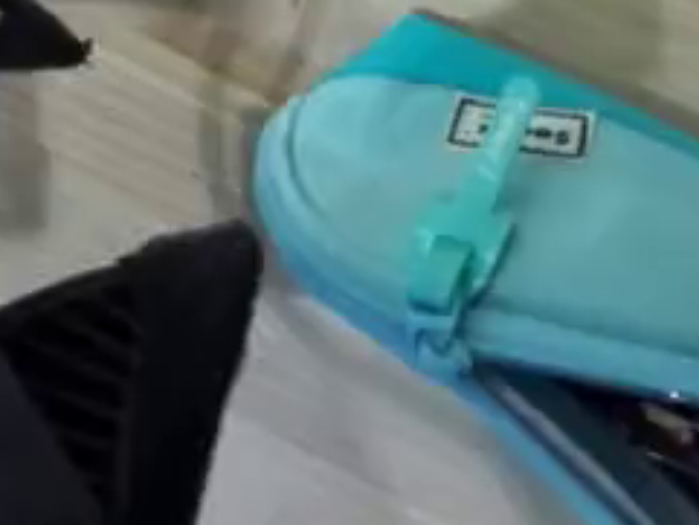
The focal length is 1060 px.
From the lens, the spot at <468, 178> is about 219 millimeters away.
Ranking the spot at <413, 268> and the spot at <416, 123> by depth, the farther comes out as the spot at <416, 123>.
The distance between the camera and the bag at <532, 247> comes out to 216 millimeters.
